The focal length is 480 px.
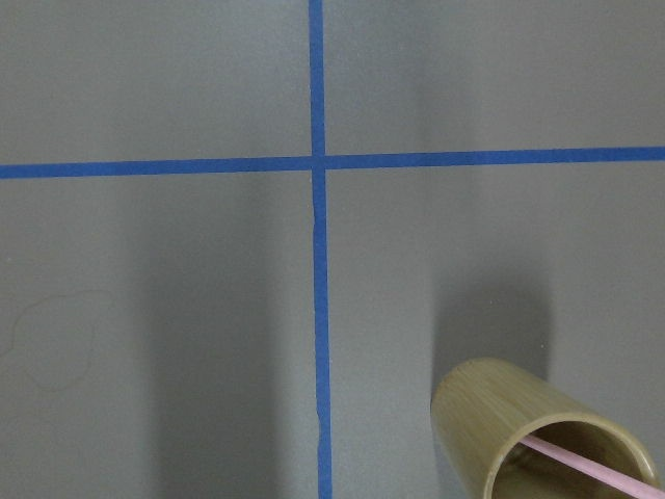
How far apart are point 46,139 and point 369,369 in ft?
0.950

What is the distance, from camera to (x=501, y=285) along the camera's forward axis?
34.5cm

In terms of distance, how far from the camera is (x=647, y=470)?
0.218 meters

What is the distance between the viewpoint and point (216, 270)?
349 mm

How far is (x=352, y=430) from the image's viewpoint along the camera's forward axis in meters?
0.347

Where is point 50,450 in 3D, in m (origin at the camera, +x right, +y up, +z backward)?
(-0.209, -0.149, -0.353)

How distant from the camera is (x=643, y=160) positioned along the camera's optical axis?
342 millimetres

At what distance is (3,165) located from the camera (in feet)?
1.153

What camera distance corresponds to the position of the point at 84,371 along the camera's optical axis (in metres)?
0.352

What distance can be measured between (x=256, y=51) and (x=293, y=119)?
0.056 m

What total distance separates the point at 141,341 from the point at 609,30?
405 millimetres

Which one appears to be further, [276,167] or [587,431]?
[276,167]

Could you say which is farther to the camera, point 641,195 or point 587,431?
point 641,195

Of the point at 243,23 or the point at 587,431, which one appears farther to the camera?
the point at 243,23

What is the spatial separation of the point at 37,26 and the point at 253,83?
0.542ft

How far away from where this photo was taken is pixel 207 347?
0.350 metres

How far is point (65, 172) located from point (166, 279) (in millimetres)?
108

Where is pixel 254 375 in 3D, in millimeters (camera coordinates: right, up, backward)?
(-58, -93, -349)

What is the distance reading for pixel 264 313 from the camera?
0.349 meters

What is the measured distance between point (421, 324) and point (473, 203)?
9.5 cm

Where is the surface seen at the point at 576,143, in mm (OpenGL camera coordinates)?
(173, 74, -343)
